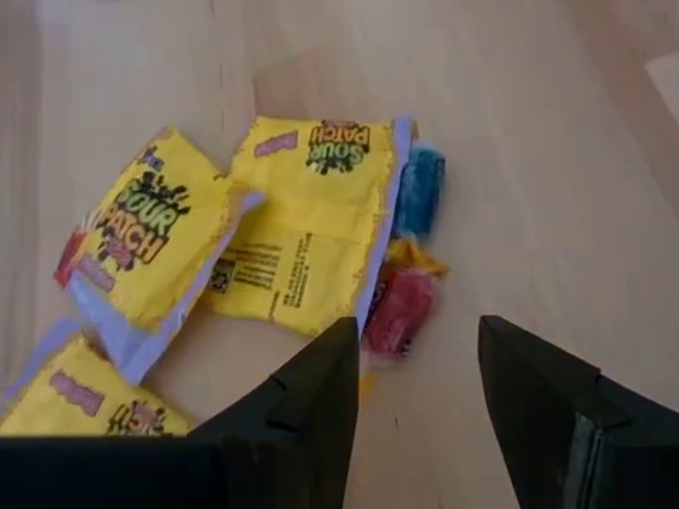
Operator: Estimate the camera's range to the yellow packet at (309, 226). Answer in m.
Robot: 0.159 m
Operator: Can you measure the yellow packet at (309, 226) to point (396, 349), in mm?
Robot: 51 mm
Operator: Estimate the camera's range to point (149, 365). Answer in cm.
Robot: 16.3 cm
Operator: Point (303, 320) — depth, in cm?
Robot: 15.1 cm
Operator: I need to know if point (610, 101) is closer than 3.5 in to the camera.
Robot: No
